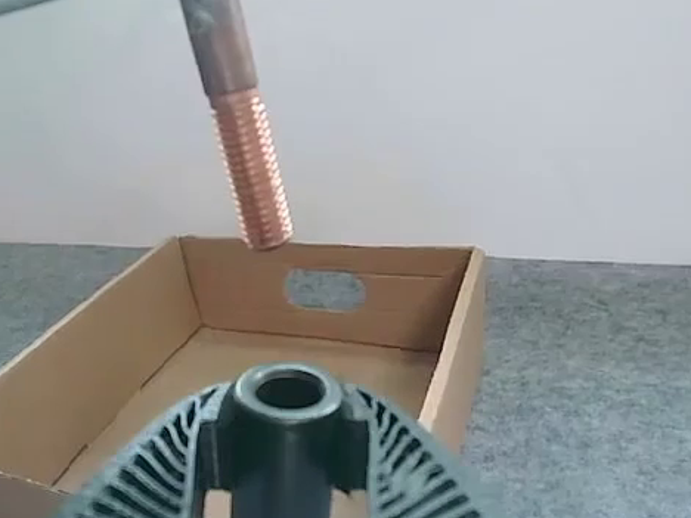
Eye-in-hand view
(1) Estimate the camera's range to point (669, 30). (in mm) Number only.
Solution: 369
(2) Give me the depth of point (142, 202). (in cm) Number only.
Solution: 51.1
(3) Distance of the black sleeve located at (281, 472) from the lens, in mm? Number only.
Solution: 109
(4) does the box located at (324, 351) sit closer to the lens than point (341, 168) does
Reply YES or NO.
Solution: YES.
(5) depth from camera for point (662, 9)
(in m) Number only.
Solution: 0.365
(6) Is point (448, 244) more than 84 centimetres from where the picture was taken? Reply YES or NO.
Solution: NO.
